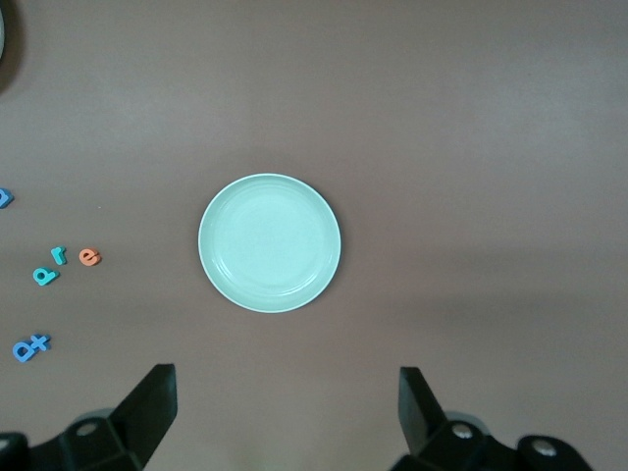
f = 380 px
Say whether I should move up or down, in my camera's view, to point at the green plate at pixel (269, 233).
up
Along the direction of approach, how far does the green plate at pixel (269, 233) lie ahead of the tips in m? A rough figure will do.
0.39 m
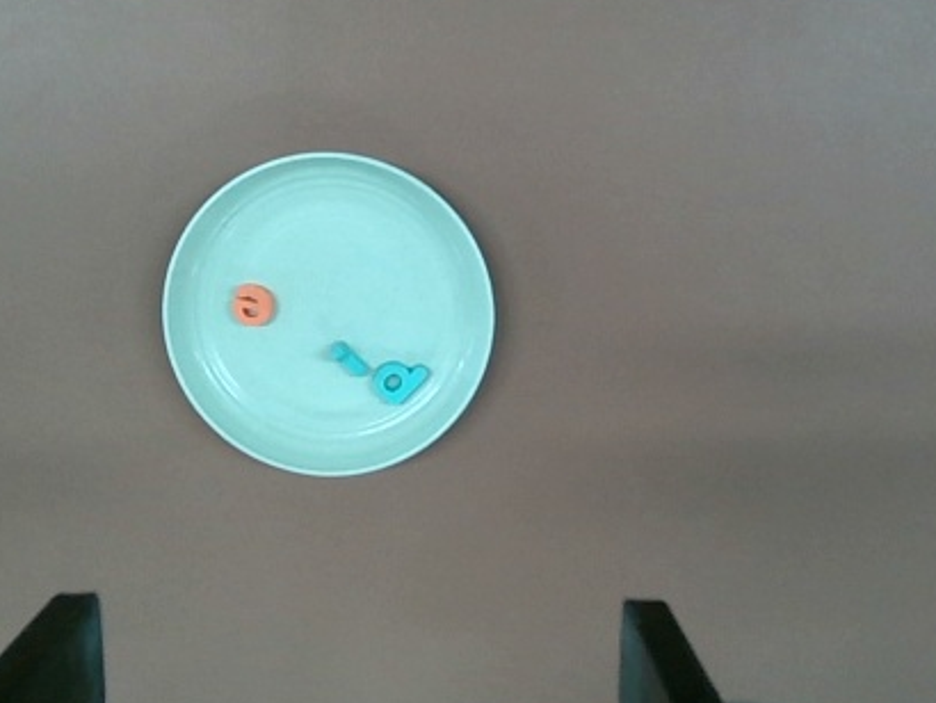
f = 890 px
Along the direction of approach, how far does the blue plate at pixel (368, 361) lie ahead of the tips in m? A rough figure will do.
0.39 m
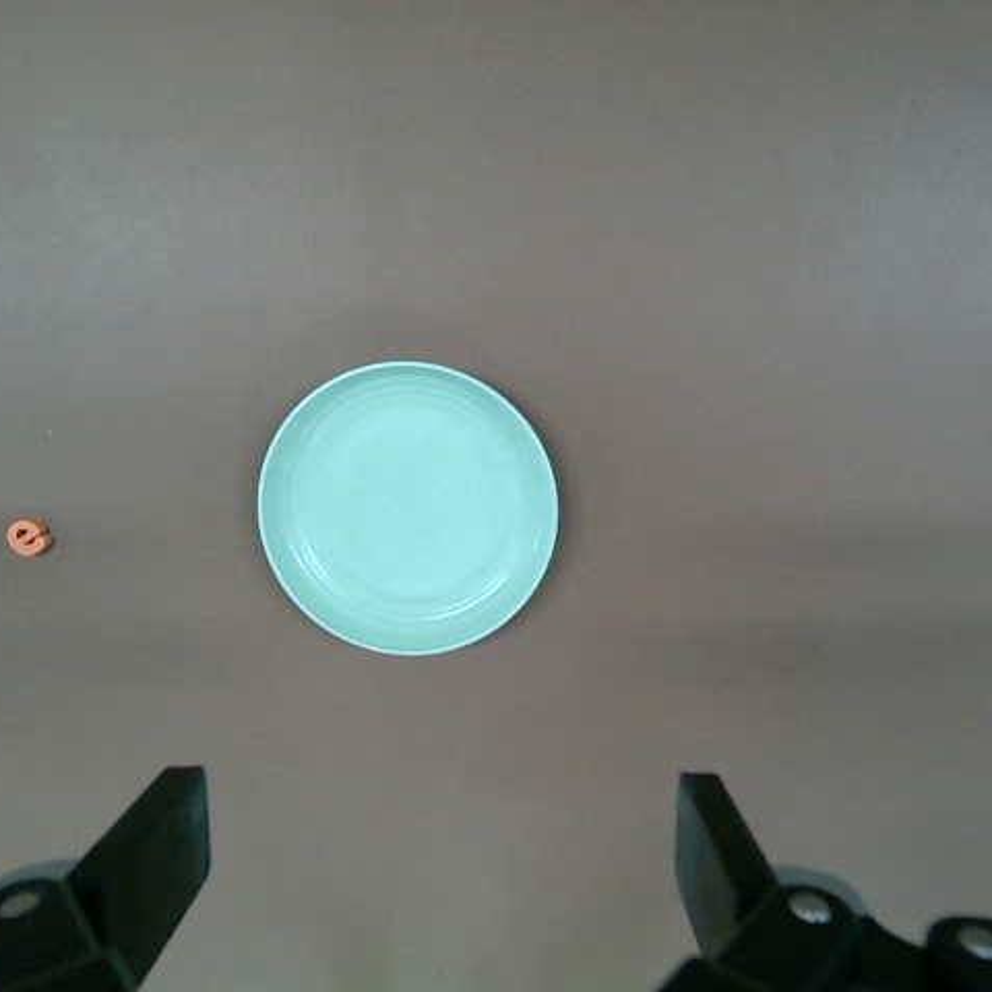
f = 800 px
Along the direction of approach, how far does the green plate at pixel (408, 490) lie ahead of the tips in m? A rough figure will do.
0.39 m
